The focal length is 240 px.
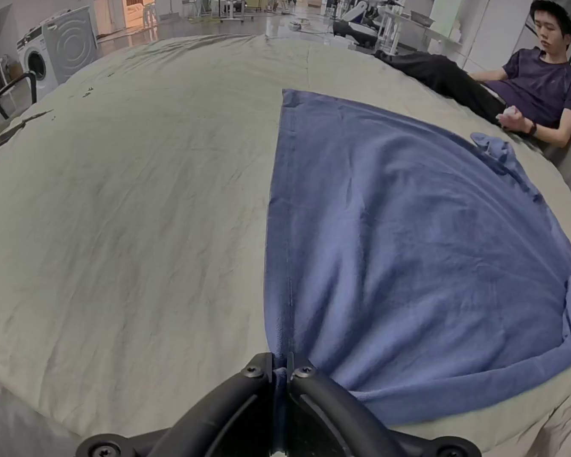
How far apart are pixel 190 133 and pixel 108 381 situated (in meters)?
0.298

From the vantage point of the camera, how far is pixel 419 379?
0.144 m

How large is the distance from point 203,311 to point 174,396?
0.219 feet

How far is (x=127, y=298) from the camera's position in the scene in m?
0.162

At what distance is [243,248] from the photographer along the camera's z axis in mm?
203

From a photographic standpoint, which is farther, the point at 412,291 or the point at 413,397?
the point at 412,291

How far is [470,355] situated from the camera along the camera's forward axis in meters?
0.158

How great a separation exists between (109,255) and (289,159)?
0.216m

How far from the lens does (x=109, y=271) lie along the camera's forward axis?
17.3cm

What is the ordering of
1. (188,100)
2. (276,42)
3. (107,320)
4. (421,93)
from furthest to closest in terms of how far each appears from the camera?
(276,42), (421,93), (188,100), (107,320)

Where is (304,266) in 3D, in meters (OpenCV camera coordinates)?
(0.016, 0.031, 0.196)

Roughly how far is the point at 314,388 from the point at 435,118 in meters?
0.601

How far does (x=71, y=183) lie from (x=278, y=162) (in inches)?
10.60

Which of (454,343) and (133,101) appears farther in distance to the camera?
(133,101)

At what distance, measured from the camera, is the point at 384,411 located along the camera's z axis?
12.1cm

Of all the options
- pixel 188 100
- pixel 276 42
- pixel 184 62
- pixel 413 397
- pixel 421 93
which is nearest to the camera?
pixel 413 397

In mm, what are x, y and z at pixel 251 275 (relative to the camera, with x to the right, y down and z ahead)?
(-27, 37, 189)

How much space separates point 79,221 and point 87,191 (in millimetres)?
47

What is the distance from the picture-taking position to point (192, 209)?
0.221 m

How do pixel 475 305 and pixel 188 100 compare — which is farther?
pixel 188 100

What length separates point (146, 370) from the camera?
0.133 metres

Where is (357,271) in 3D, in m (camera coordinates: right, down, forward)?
(0.060, 0.035, 0.195)

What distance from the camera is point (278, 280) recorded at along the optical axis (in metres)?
0.186
